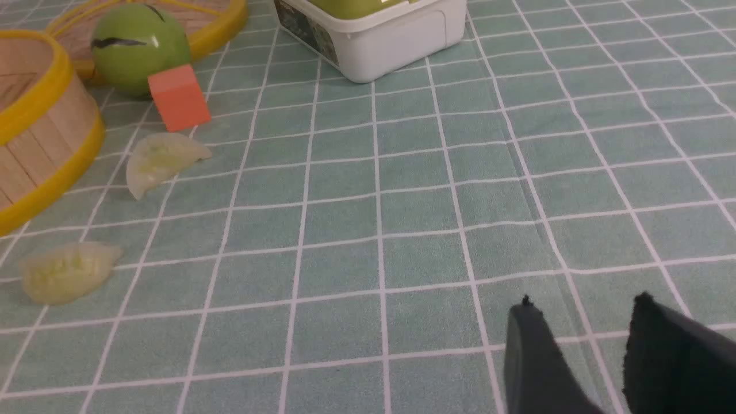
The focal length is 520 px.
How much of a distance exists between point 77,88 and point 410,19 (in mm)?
263

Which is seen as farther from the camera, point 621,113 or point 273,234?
point 621,113

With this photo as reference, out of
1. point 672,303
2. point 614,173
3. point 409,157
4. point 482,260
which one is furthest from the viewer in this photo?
point 409,157

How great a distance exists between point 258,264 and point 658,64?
0.337m

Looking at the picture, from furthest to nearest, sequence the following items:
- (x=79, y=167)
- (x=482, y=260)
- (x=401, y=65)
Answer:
(x=401, y=65), (x=79, y=167), (x=482, y=260)

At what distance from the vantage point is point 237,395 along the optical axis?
24.6cm

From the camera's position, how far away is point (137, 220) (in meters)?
0.350

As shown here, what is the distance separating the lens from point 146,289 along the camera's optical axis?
303 mm

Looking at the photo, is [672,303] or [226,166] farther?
[226,166]

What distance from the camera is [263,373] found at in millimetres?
253

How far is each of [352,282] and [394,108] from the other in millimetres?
173

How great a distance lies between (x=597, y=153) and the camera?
0.339m

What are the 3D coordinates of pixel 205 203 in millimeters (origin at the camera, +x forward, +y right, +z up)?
(353, -117, 9)

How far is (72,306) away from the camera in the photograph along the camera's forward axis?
0.301 metres

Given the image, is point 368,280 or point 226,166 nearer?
point 368,280

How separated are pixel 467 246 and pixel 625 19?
308mm

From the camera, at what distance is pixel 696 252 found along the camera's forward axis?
0.272 meters

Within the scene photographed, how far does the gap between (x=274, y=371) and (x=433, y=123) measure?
0.714 feet

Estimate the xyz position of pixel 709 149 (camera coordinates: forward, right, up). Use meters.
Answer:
(0.328, 0.207, 0.042)

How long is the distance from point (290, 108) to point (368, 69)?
7.2 cm

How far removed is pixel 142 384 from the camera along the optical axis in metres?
0.257

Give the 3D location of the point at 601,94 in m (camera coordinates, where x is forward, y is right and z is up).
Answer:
(0.387, 0.164, 0.091)

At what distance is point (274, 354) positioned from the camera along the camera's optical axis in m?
0.260
